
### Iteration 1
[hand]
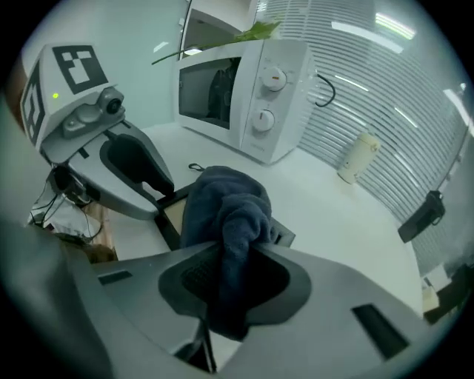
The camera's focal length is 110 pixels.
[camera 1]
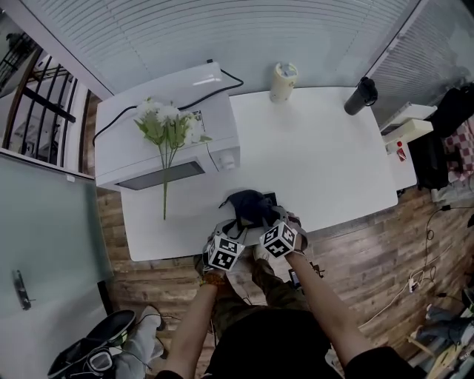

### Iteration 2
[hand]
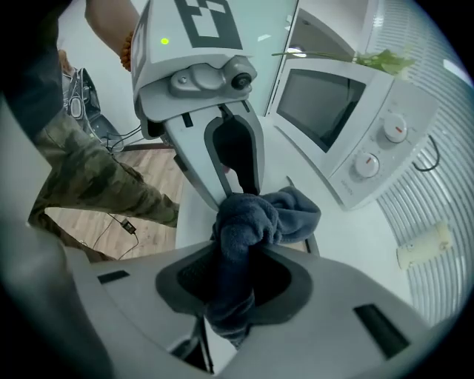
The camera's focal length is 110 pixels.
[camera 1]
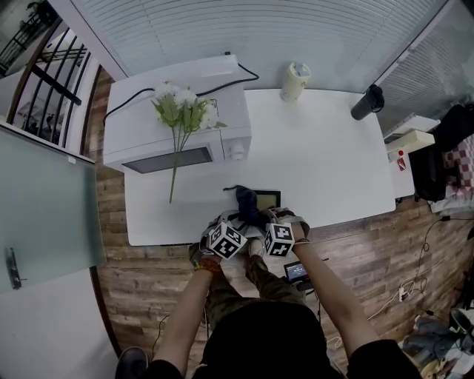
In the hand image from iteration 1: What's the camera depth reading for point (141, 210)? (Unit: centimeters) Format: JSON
{"estimate_cm": 8.5}
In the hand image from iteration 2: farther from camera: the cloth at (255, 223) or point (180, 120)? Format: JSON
{"estimate": "cloth at (255, 223)"}
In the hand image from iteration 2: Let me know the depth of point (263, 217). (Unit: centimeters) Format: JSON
{"estimate_cm": 10.7}
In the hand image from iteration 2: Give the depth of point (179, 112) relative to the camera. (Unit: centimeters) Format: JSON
{"estimate_cm": 6.4}
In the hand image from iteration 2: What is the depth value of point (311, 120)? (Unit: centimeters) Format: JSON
{"estimate_cm": 22.5}
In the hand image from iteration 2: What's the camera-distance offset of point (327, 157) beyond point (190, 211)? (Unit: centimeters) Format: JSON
{"estimate_cm": 6.0}
